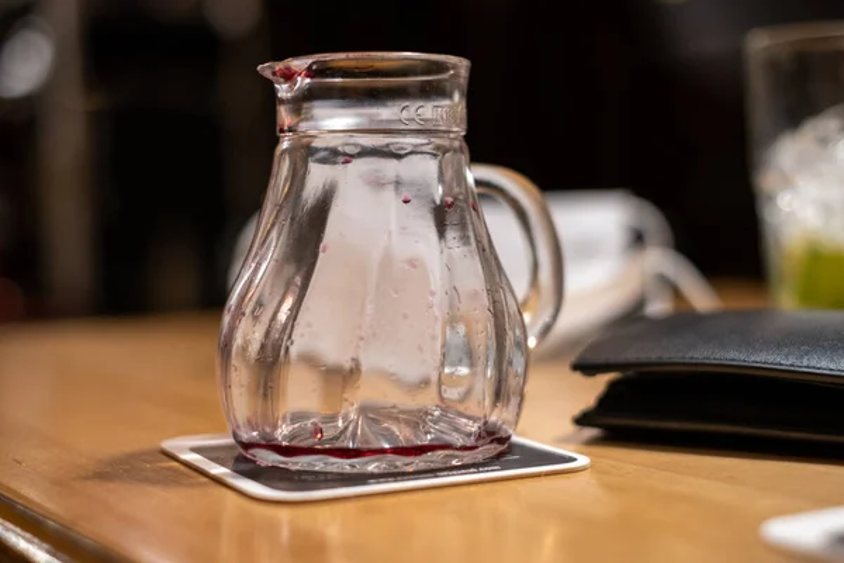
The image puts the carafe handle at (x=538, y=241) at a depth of 22.7 inches.
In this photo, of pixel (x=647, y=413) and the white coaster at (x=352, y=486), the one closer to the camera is the white coaster at (x=352, y=486).
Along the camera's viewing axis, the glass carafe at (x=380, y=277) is 20.5 inches out.
